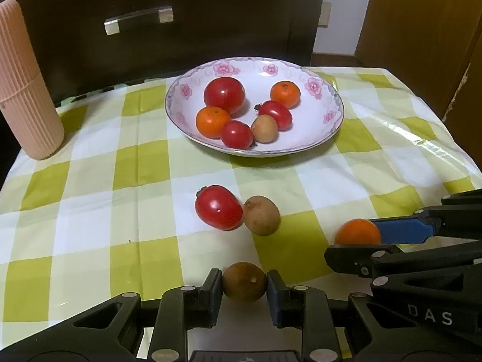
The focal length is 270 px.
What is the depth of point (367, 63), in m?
0.79
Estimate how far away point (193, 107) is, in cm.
27.4
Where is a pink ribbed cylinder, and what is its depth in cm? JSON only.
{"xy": [32, 121], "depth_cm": 20.2}
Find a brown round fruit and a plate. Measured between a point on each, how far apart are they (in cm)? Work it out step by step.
Brown round fruit: pixel (261, 217), depth ≈ 19.2 cm
Plate: pixel (319, 111), depth ≈ 27.4 cm
Offset across the image ≈ 13.4 cm
Depth offset = 27.4 - 19.2 = 8.2 cm
Straight-line distance = sqrt(offset across the image^2 + depth offset^2) = sqrt(13.4^2 + 8.2^2) = 15.7 cm
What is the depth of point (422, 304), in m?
0.08
